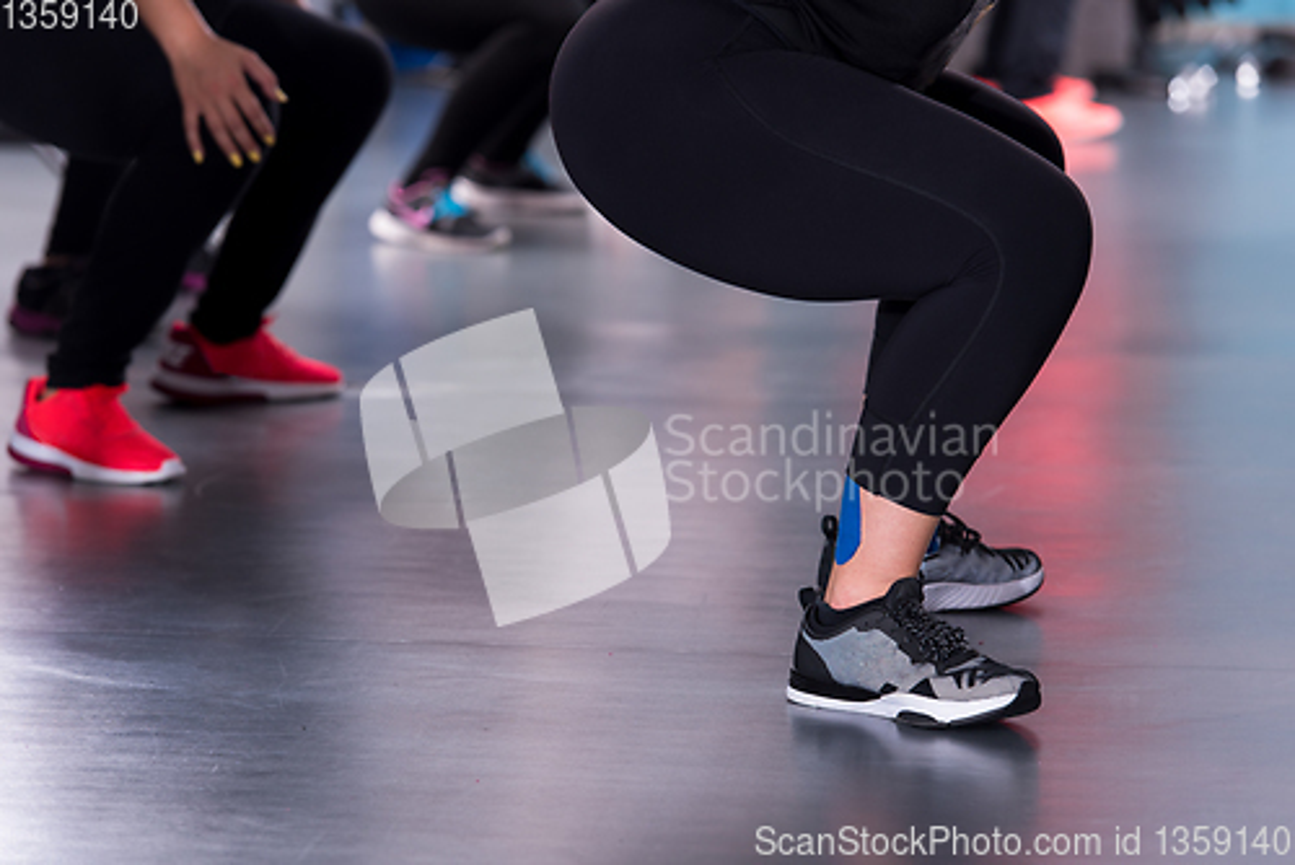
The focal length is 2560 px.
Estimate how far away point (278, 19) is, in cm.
313.2
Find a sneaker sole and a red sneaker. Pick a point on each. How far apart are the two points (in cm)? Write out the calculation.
Sneaker sole: pixel (928, 708), depth: about 230.1 cm
Red sneaker: pixel (239, 369), depth: about 345.0 cm
Gap across the image: about 87.0 cm
Depth gap = 345.0 - 230.1 = 114.9 cm
Distance = sqrt(gap across the image^2 + depth gap^2) = sqrt(87.0^2 + 114.9^2) = 144.1 cm
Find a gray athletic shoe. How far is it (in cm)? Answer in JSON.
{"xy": [902, 666], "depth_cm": 232.2}
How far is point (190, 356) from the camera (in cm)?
341.9
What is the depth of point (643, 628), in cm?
253.1
